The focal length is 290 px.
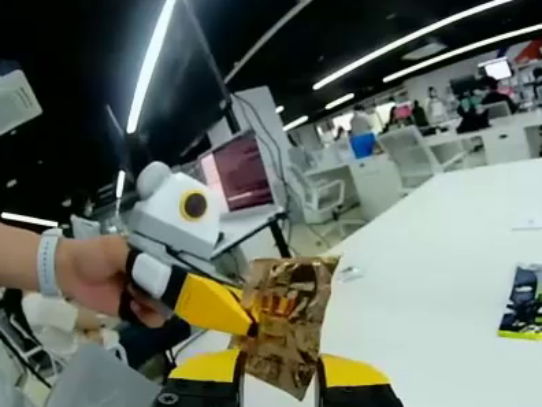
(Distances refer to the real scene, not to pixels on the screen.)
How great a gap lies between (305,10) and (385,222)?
3242mm

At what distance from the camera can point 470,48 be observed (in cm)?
399.0

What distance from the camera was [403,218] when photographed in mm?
735

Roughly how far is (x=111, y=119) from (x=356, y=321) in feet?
4.971

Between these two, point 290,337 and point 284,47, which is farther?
point 284,47

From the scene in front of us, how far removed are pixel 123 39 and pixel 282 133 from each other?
10.665 ft

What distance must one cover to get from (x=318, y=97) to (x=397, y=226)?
521.8 centimetres

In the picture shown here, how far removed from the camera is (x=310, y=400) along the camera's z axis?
0.264 meters

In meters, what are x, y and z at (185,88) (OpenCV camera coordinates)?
(-0.246, -0.335, 0.768)

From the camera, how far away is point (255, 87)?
4.984m

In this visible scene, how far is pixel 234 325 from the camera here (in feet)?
0.453

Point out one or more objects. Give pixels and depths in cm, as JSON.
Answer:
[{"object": "crinkled gold sachet", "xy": [285, 314], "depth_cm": 13.1}, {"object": "white table", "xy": [474, 385], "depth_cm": 18.1}]

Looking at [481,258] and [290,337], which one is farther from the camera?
[481,258]

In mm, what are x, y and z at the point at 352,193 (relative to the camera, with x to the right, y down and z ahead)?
(915, -113, 3174)

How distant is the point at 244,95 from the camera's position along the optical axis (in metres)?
4.846

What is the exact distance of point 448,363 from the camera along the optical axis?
8.97 inches

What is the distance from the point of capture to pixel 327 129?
5.275 metres

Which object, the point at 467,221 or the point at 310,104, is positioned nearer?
the point at 467,221
